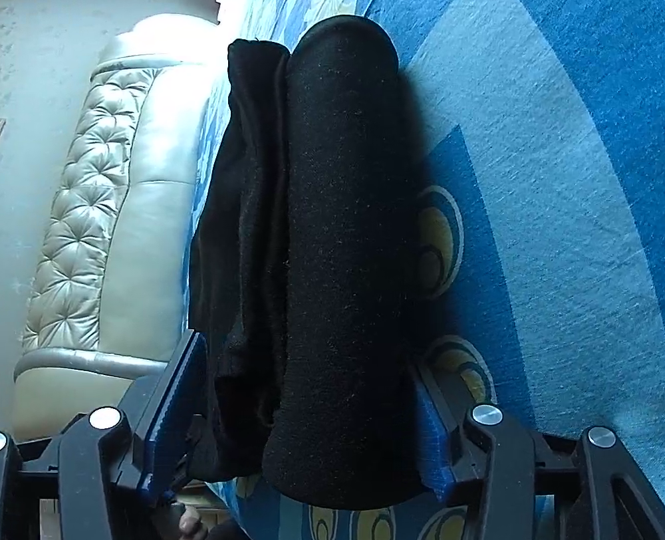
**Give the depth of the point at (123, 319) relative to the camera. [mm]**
1101 millimetres.

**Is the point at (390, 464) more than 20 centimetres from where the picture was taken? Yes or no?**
No.

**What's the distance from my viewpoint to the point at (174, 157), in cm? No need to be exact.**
133 centimetres.

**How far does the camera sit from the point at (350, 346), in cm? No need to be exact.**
10 centimetres.

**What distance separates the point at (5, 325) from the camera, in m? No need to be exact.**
1.17 metres.

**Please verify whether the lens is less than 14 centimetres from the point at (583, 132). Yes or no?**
Yes.

